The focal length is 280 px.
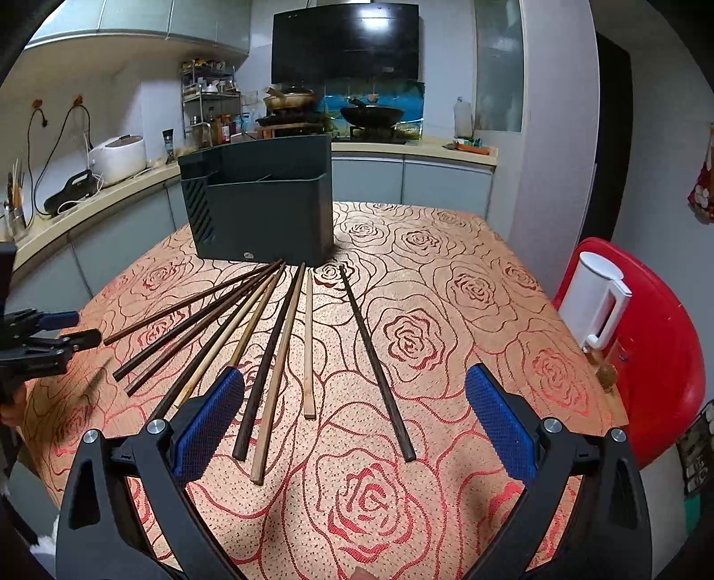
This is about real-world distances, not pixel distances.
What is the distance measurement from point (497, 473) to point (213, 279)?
36.5 centimetres

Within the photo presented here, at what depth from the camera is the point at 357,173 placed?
1086 millimetres

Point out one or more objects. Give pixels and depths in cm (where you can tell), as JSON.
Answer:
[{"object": "kitchen counter", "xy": [102, 202]}, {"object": "white kettle", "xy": [596, 304]}, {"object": "rose-patterned tablecloth", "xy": [446, 286], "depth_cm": 31.6}, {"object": "red chair", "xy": [661, 357]}, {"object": "rice cooker", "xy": [118, 159]}, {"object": "dark grey utensil holder", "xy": [263, 210], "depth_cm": 31.5}]

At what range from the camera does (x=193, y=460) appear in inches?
2.41

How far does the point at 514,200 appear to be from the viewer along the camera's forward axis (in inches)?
30.95

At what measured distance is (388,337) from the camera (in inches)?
9.63

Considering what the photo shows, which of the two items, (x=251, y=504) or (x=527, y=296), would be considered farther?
(x=527, y=296)

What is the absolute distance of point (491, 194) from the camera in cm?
101.6

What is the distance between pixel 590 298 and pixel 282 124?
1.373m

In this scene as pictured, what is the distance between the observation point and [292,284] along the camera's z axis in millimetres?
313

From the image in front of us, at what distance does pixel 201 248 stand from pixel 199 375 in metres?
0.242

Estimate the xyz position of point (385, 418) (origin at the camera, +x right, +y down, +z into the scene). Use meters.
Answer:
(0.021, 0.087, 0.177)

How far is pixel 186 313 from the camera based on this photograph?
267 millimetres

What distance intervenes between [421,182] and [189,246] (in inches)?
36.82

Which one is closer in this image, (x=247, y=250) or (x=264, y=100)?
(x=247, y=250)

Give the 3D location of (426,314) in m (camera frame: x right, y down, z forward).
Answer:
(0.072, 0.022, 0.272)

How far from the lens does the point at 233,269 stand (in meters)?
0.349
